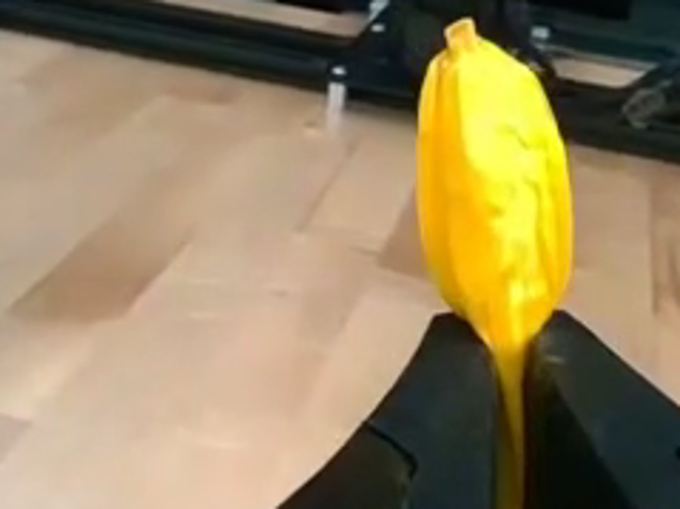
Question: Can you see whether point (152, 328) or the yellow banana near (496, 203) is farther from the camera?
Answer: I'd go with point (152, 328).

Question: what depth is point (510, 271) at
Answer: 9.8 centimetres or so.

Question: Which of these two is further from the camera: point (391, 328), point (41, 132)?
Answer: Point (41, 132), by depth.

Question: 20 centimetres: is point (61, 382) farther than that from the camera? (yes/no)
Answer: Yes

